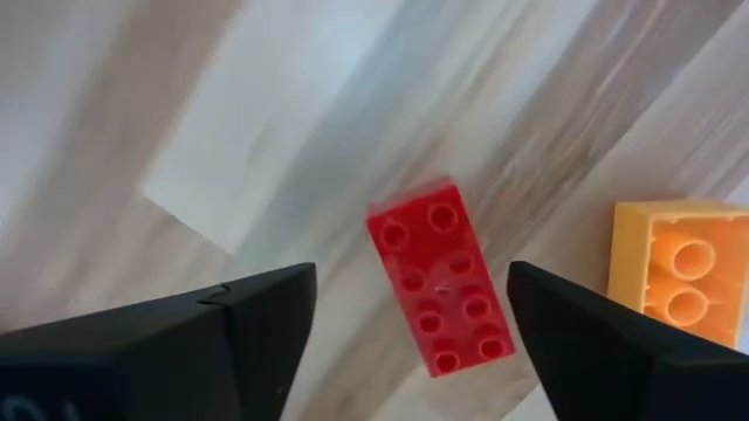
Is the orange brick at pixel (x=680, y=243) offset to the right relative to the end effector? yes
From the viewpoint of the camera, is the orange brick at pixel (x=680, y=243) to the right or left of the red block at pixel (x=423, y=234)? right
